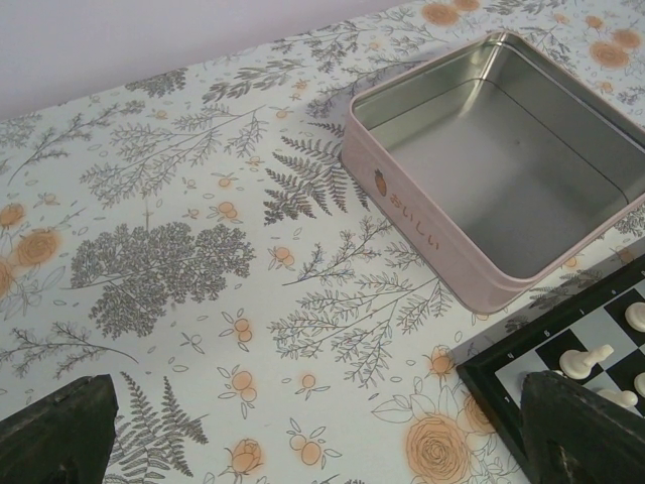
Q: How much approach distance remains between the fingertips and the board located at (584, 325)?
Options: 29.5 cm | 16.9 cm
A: 16.9 cm
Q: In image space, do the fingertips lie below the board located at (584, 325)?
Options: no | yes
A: yes
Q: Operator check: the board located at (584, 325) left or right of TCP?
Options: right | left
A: right
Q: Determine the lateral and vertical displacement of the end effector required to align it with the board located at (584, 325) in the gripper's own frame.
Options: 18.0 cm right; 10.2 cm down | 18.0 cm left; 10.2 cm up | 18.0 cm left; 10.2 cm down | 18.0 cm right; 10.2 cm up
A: 18.0 cm right; 10.2 cm down
